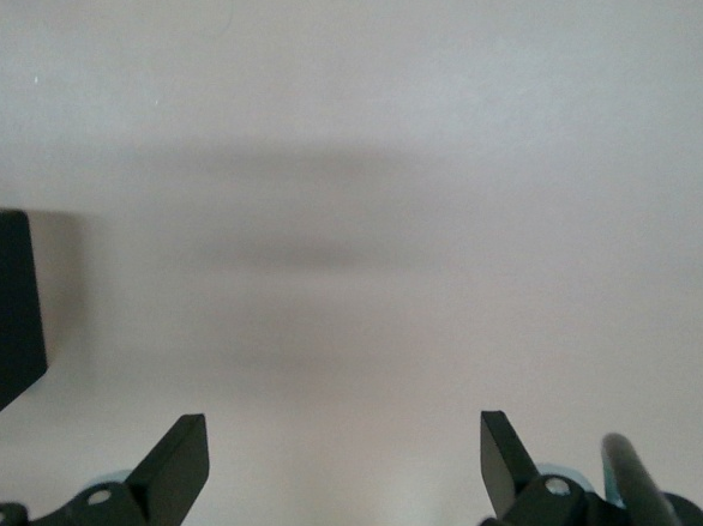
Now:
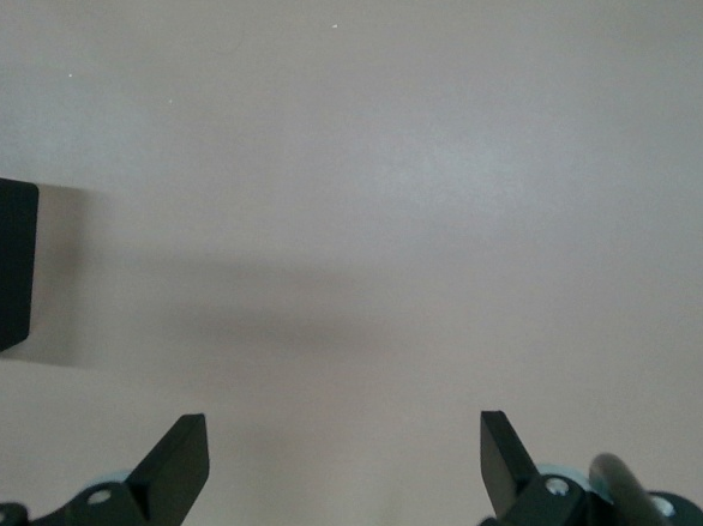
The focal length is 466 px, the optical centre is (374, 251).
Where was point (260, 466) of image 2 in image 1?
[302, 487]
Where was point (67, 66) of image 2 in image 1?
[31, 68]
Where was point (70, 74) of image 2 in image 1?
[36, 78]
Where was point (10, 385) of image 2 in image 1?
[40, 414]
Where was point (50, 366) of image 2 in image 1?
[76, 395]
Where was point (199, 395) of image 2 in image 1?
[231, 421]
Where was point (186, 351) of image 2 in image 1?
[212, 378]
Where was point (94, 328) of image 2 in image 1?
[112, 358]
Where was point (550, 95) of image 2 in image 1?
[630, 58]
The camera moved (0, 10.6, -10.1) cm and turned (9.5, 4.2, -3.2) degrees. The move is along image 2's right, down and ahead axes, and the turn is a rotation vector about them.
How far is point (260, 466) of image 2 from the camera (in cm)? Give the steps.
Match in image 1: (302, 487)
Lens distortion: small
Without the rotation = (302, 487) rotated by (-9.5, -4.2, 3.2) degrees = (240, 593)
Shift in y = 593 - 466 = 127 px
Pixels from centre = 593 - 251 = 342 px
Depth = (focal length · move down - pixels from centre · move ahead) / shift = (466 · 10.6 - 342 · (-10.1)) / 127 = (4939.6 - (-3454.2)) / 127 = 8393.8 / 127 = 66.1 cm
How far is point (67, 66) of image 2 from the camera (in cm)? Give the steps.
Match in image 1: (31, 68)
Lens distortion: small
Without the rotation = (31, 68) rotated by (-9.5, -4.2, 3.2) degrees = (5, 125)
Shift in x = 5 - 67 = -62 px
Pixels from centre = 5 - 374 = -369 px
Depth = (focal length · move right - pixels from centre · move ahead) / shift = (466 · 0 - (-369) · (-10.1)) / (-62) = (0 - 3726.9) / (-62) = -3726.9 / (-62) = 60.1 cm
